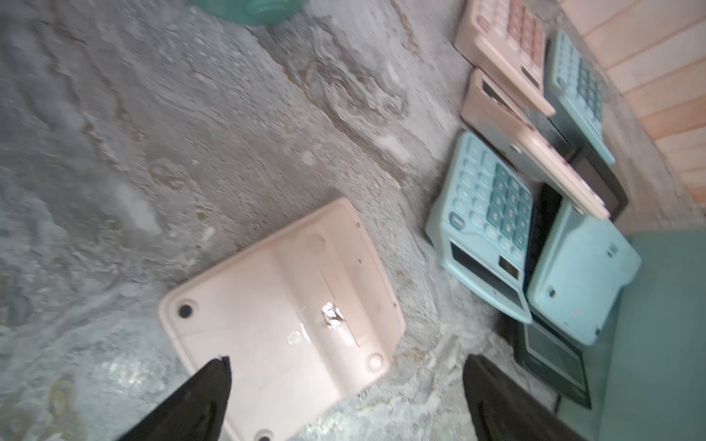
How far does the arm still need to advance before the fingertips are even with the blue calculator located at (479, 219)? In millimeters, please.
Approx. 140 millimeters.
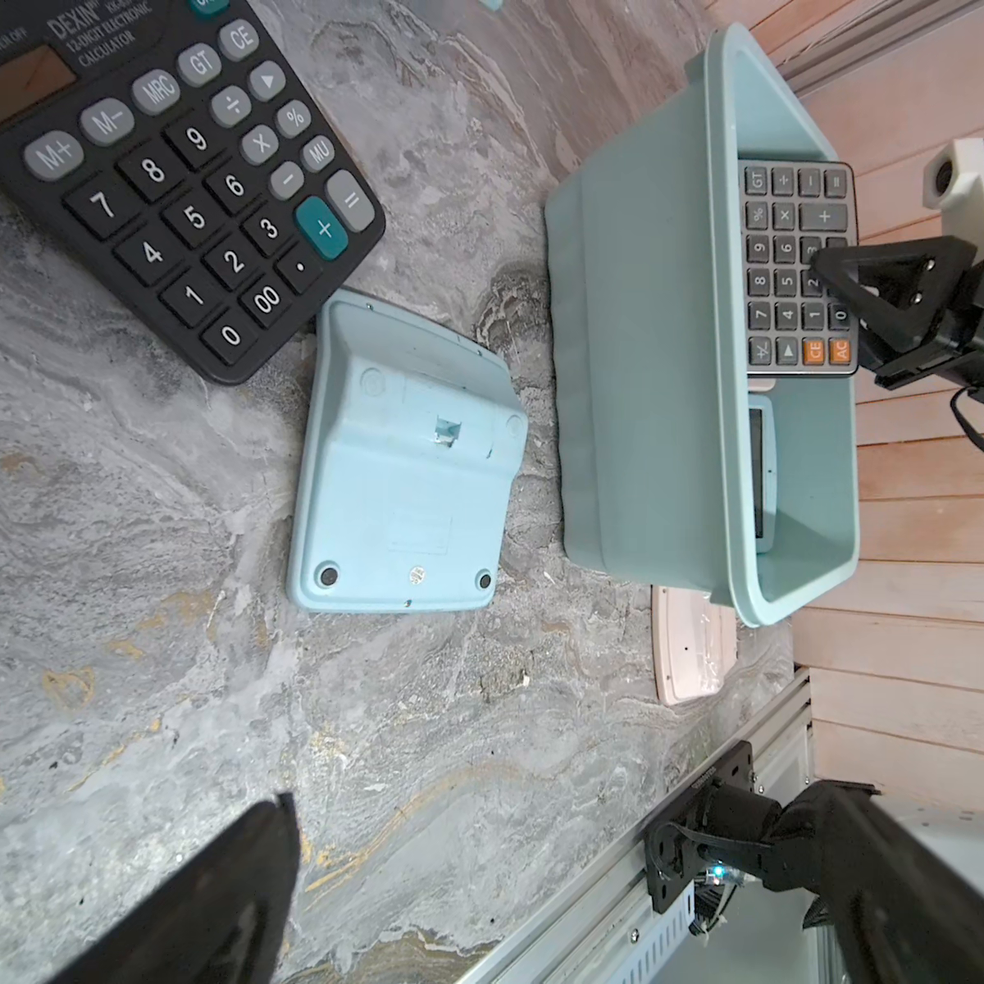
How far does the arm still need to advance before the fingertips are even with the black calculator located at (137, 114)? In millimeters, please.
Approx. 166 millimeters.
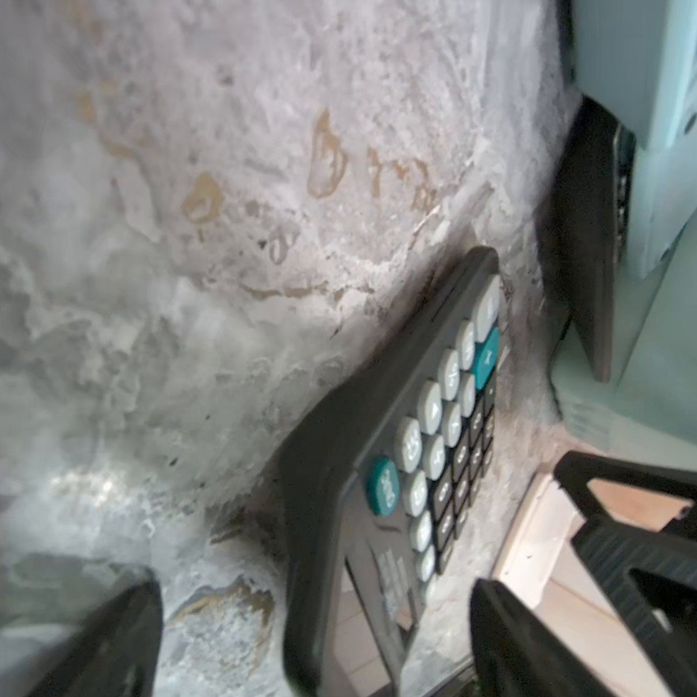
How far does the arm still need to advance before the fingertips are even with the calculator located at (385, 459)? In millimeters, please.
Approx. 21 millimeters.
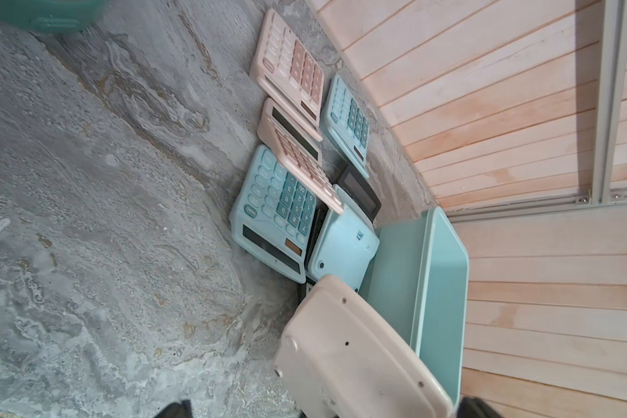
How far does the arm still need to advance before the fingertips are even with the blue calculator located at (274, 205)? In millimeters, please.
Approx. 279 millimeters.
